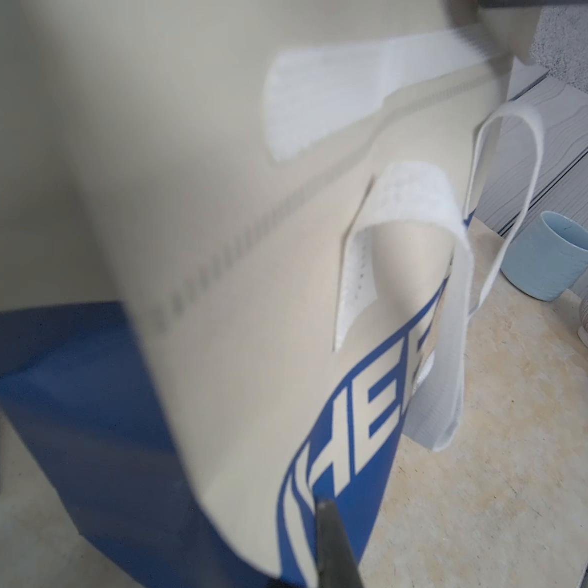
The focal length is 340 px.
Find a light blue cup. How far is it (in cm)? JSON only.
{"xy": [553, 251], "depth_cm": 45.8}
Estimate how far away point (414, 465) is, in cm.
27.7
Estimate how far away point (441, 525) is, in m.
0.254
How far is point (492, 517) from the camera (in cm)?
27.0
